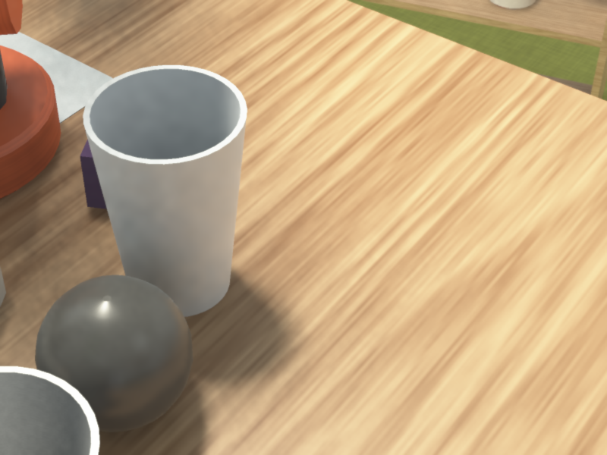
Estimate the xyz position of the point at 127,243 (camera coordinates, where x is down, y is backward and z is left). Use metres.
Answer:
(0.008, -0.599, 0.086)

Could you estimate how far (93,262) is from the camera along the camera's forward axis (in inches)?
26.01

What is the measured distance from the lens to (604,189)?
2.328ft

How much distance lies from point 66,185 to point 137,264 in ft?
0.402

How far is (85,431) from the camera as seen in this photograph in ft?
1.617

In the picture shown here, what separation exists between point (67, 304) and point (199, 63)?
295mm

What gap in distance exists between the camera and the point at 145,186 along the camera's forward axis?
55.9 centimetres

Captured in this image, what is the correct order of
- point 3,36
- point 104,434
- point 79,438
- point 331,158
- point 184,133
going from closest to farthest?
1. point 79,438
2. point 104,434
3. point 184,133
4. point 331,158
5. point 3,36

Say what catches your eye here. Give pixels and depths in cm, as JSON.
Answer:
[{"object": "cup", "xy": [175, 196], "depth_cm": 56.4}]

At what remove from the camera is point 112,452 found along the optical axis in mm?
568

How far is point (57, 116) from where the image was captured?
0.724 m

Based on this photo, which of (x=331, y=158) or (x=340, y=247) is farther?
(x=331, y=158)

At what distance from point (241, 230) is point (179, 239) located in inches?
3.85

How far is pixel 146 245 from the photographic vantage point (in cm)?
59.2

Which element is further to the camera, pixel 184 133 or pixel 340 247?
pixel 340 247

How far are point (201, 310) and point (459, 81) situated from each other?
258 millimetres

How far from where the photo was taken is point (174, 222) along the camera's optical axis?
1.893ft

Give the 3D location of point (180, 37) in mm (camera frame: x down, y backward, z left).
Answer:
(-128, -822, 83)
